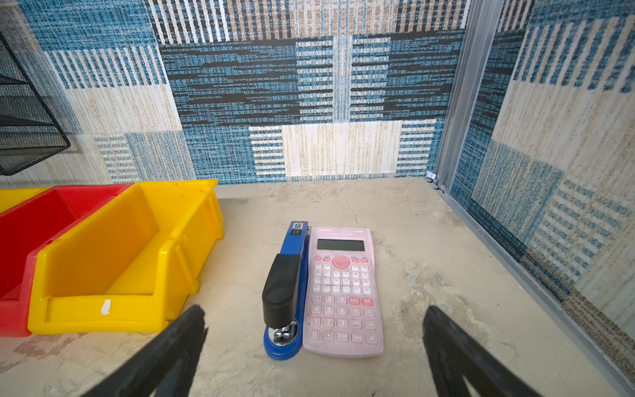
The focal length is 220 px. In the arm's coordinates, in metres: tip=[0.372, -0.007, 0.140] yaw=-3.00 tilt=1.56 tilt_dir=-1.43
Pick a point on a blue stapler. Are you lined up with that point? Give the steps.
Blue stapler: at (285, 292)
Where the gripper would land if lowered straight down: below the image
Gap right in the image ~ -0.025 m
Gap up in the image ~ 0.070 m
Image right, in the arm's axes = (cos(yaw), sin(yaw)) = (cos(-3.00), sin(-3.00)) = (-0.990, -0.141)
Image up, in the arm's axes = (-sin(yaw), cos(yaw)) = (0.141, -0.990)
Move = gap right * image right + gap up * image up = -0.025 * (-0.990, -0.141) + 0.070 * (0.141, -0.990) = (0.035, -0.066) m
New position = tip + move = (0.372, -0.007) + (0.035, -0.066) = (0.407, -0.073) m
Length of the move = sqrt(0.035**2 + (-0.066)**2) = 0.075 m
Lined up (within 0.02 m)? 0.075 >= 0.02, so no
